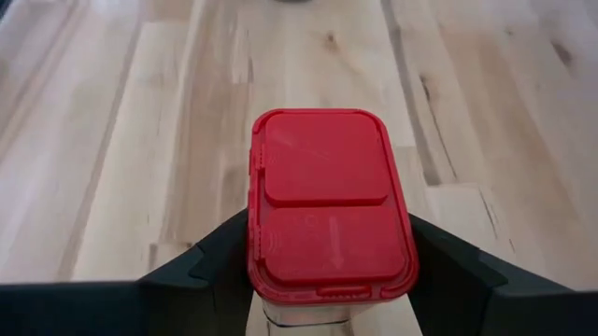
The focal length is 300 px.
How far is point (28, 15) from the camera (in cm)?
29.2
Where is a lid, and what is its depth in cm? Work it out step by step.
Pixel: (331, 247)
Endpoints: (249, 206), (405, 206)
Size in the image = 405 − 249 = 156 px
Actual size ≈ 4.6 cm
Distance = focal length × actual size ÷ size in the image = 300 × 4.6 ÷ 156 = 8.8 cm
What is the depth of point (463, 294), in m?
0.07
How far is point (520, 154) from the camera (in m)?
0.20
